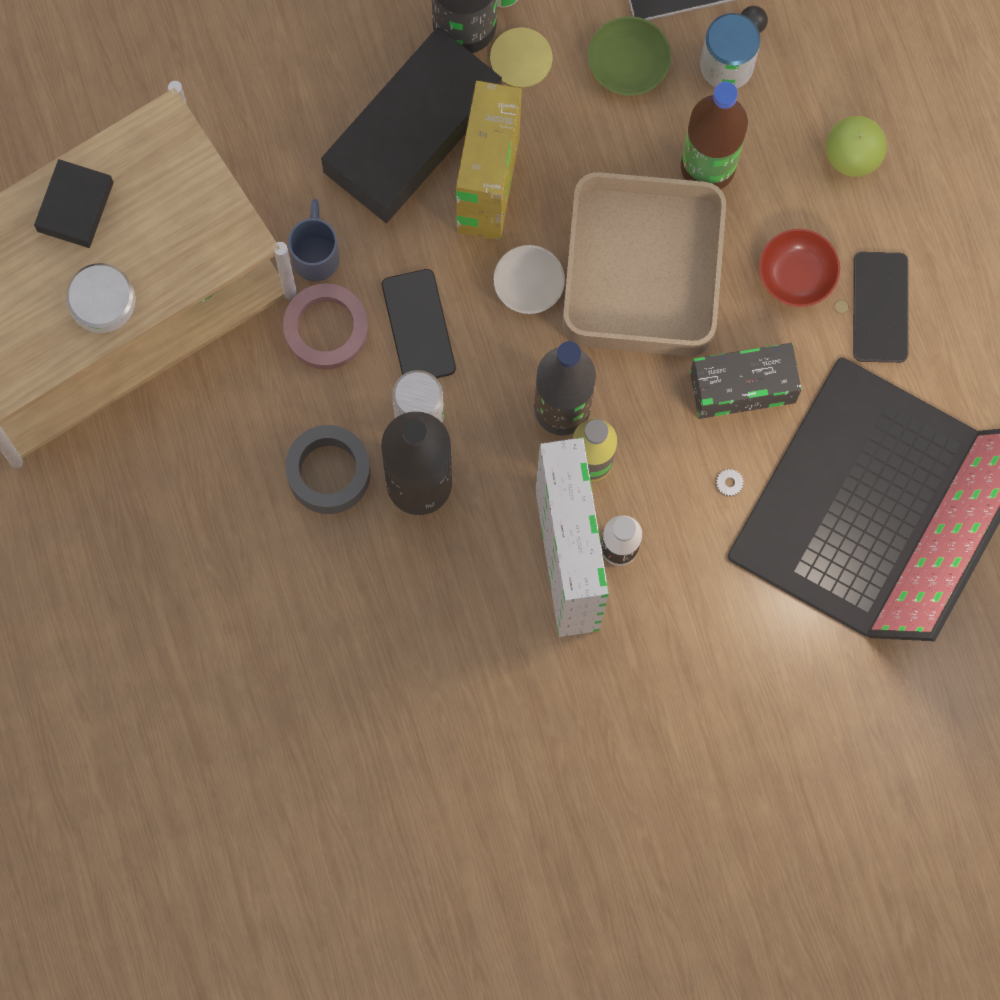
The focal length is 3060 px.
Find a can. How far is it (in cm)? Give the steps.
Position in the image: (418, 394)
Endpoints: (392, 392), (442, 396)
Span in pixels = sqrt((442 - 392)^2 + (396 - 392)^2) = 50 px
Real span ≈ 6.5 cm
Distance from the camera = focal length * real span / span in pixels = 3060 * 6.5 / 50 = 397.8 cm
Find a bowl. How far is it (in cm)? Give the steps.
Position in the image: (629, 55)
Endpoints: (588, 55), (670, 55)
Span in pixels = 670 - 588 = 82 px
Real span ≈ 11.2 cm
Distance from the camera = focal length * real span / span in pixels = 3060 * 11.2 / 82 = 418.0 cm
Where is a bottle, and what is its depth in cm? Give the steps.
Position in the image: (417, 462)
Endpoints: (383, 464), (450, 461)
Span in pixels = sqrt((450 - 383)^2 + (464 - 461)^2) = 67 px
Real span ≈ 8.4 cm
Distance from the camera = focal length * real span / span in pixels = 3060 * 8.4 / 67 = 383.6 cm
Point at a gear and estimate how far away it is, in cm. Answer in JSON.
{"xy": [726, 476], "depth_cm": 409.1}
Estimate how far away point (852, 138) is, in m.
4.116
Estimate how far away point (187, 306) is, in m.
3.919
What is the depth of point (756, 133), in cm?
419.5
